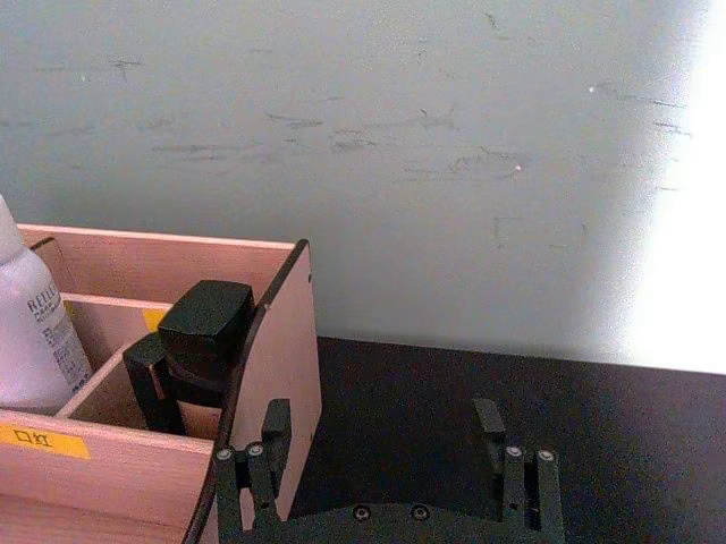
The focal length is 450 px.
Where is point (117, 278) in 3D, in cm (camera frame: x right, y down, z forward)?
(-15.6, 0.4, 28.6)

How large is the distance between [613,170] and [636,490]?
0.668 ft

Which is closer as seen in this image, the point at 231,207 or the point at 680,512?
the point at 680,512

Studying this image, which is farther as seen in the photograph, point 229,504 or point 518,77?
point 518,77

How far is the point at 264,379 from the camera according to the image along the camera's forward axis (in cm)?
20.1

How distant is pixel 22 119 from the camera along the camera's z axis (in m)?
0.35

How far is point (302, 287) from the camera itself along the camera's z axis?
0.25 m

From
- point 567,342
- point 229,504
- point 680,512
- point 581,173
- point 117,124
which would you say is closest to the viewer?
point 229,504

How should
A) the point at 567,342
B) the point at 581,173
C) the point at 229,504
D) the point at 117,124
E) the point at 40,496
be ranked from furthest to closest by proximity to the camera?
the point at 567,342
the point at 117,124
the point at 581,173
the point at 40,496
the point at 229,504

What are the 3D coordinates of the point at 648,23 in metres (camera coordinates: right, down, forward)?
(0.167, -0.144, 0.256)

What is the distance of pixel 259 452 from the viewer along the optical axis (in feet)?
0.44

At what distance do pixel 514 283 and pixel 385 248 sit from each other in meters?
0.11

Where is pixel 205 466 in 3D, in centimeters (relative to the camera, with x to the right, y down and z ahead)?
(-6.1, 7.7, 17.6)

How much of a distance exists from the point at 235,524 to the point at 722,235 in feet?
1.18

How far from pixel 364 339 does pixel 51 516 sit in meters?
0.25

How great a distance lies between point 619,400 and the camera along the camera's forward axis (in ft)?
1.07

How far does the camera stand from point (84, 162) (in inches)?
14.18

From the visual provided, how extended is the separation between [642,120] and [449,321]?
0.660ft

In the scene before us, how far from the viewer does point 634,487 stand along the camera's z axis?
0.880 feet

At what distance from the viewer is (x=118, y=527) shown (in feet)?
0.68

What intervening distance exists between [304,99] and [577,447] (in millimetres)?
298

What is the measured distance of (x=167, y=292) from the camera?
28.4 cm
